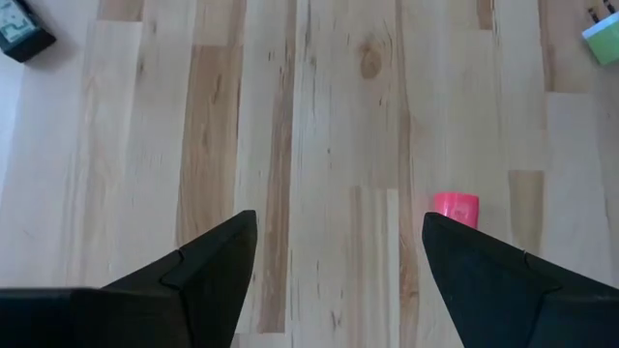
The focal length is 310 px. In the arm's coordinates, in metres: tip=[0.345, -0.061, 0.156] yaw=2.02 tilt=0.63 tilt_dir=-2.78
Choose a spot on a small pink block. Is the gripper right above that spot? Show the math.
Small pink block: at (455, 209)
Spot straight below the gripper: (313, 250)
Gap right in the picture ≈ 0.100 m
Gap up in the picture ≈ 0.027 m
Picture right, in the arm's axes = (cos(yaw), sin(yaw)) = (cos(2.02), sin(2.02)) = (-0.434, 0.901)
Picture up, in the arm's axes = (-sin(yaw), cos(yaw)) = (-0.901, -0.434)
Move = gap right × picture right + gap up × picture up = 0.100 × (-0.434, 0.901) + 0.027 × (-0.901, -0.434) = (-0.068, 0.078) m
Goal = tip + move = (0.345, -0.061) + (-0.068, 0.078) = (0.277, 0.017) m
Length of the move = √((-0.068)² + 0.078²) = 0.103 m
Lined up (within 0.02 m)? 0.103 ≥ 0.02, so no
